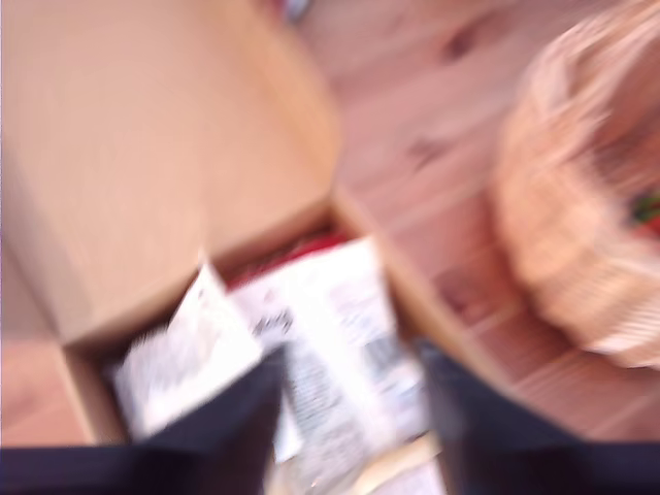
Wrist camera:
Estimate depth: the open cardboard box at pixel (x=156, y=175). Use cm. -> 30.8 centimeters
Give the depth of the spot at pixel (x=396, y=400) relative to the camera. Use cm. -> 28.3 centimeters
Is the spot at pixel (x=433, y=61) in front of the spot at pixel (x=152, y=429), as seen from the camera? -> no
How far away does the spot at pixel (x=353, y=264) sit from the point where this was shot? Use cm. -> 31.6 centimeters
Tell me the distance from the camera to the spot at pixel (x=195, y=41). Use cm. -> 32.8 centimeters
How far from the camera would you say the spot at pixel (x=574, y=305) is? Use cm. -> 28.7 centimeters
